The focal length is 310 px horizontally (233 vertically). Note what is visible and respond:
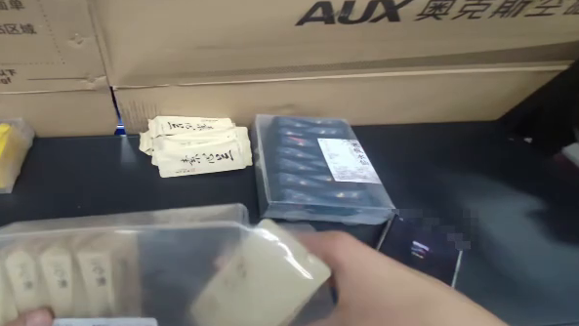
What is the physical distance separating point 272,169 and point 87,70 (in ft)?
0.984

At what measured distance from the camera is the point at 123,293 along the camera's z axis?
0.228 metres

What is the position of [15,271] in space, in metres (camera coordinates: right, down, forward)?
(-0.198, 0.109, 0.189)

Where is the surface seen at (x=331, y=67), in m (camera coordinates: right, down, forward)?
(0.056, -0.180, 0.462)

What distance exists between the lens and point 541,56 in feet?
1.932

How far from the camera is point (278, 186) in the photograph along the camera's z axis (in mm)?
398

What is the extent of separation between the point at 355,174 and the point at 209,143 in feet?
0.652

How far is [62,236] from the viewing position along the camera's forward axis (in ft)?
0.636

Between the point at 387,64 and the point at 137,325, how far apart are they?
1.642 ft

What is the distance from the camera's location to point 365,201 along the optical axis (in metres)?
0.420

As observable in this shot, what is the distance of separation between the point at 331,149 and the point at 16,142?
1.497 feet

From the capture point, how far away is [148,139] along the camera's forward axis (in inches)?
16.93

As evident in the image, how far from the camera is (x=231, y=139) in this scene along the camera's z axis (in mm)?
443

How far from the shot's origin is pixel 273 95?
1.618ft

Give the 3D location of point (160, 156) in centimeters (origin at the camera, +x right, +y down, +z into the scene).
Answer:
(-18.1, -1.1, 41.1)

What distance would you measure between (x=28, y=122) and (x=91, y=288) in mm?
377

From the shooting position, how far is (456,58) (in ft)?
1.727
